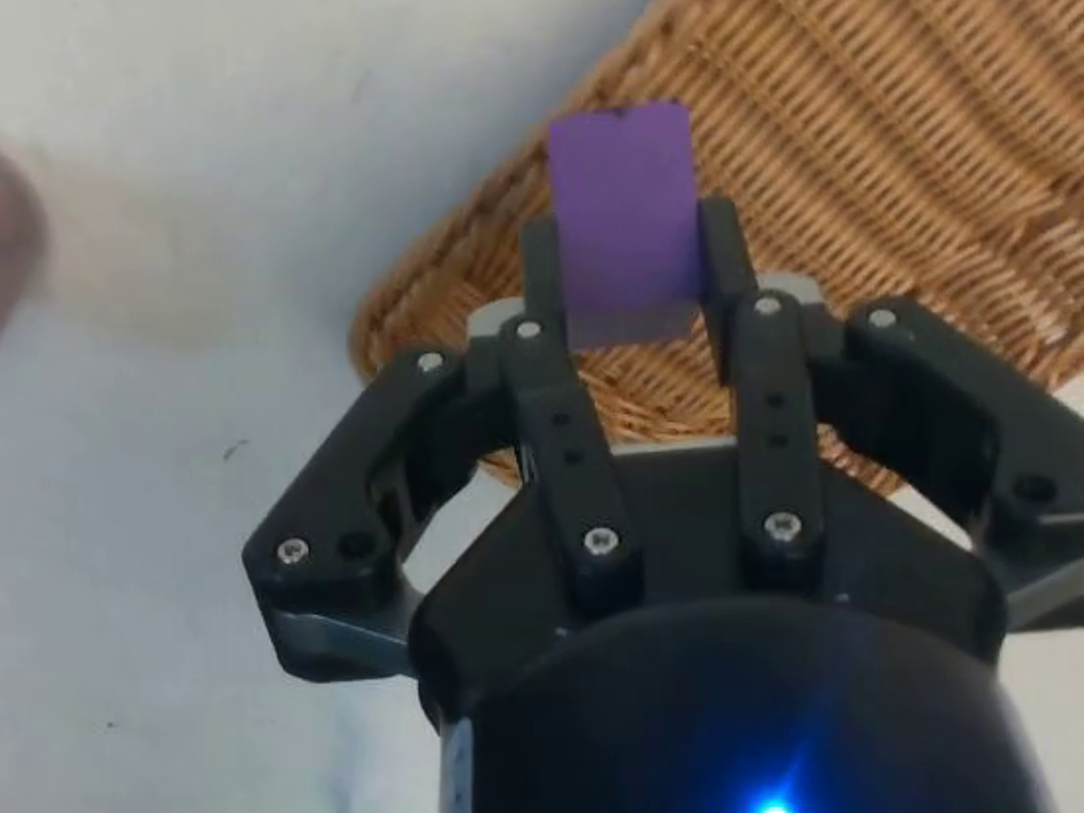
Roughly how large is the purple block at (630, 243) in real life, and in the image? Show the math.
Real span ≈ 4.1 cm
Edges: (615, 113), (641, 339)
Span in the image = √((641 - 615)² + (339 - 113)²) = 227 px
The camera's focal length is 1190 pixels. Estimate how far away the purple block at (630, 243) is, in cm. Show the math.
Depth = focal length · real span / span in the image = 1190 · 4.1 / 227 = 21.5 cm
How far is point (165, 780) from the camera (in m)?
0.667
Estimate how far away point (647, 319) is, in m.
0.220
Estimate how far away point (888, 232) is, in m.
0.411
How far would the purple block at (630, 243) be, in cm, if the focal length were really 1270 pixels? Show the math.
Depth = focal length · real span / span in the image = 1270 · 4.1 / 227 = 22.9 cm
